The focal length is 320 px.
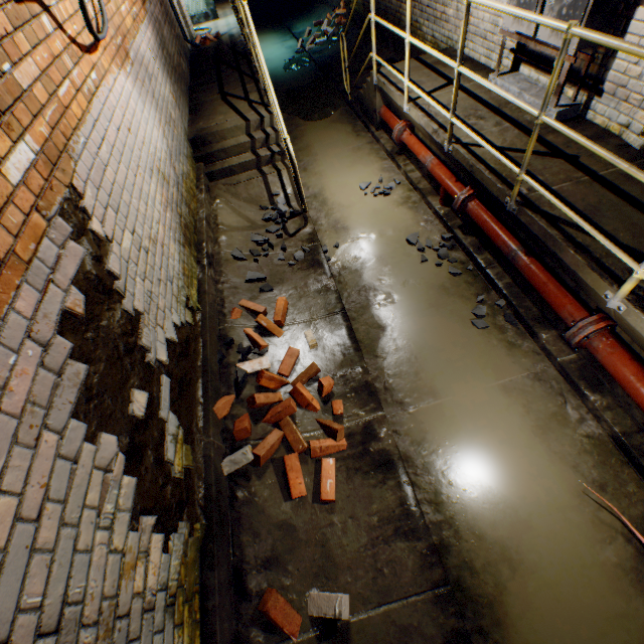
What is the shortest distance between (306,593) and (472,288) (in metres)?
3.26

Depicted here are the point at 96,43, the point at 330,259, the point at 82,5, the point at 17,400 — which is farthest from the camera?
the point at 330,259

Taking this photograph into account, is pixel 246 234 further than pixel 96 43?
Yes

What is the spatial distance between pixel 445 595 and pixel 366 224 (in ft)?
13.4

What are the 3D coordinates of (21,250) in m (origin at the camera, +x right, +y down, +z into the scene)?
(-1.27, -0.31, 1.37)

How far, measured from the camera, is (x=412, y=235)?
430 cm

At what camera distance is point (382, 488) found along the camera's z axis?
257 centimetres

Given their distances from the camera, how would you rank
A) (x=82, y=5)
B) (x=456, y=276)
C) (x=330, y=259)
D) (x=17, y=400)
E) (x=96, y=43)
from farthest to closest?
(x=330, y=259)
(x=456, y=276)
(x=96, y=43)
(x=82, y=5)
(x=17, y=400)

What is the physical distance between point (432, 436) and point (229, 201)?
13.9ft

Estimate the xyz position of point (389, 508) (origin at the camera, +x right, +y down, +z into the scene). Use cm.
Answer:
(52, 144, 248)

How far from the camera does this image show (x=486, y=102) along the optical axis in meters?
4.13

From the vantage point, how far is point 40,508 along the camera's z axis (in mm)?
1136

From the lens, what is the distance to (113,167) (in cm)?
238

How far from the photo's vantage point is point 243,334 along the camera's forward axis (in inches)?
133

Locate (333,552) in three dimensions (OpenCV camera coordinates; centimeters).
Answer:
(8, 167, 232)

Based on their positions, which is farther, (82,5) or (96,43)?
(96,43)

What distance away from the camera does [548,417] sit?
9.14 feet

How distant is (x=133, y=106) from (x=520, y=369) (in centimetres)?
454

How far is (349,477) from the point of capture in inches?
104

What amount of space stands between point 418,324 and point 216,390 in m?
2.19

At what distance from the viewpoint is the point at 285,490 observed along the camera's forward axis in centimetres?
252

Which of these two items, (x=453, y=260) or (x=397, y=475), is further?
(x=453, y=260)

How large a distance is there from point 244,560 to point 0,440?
5.63ft
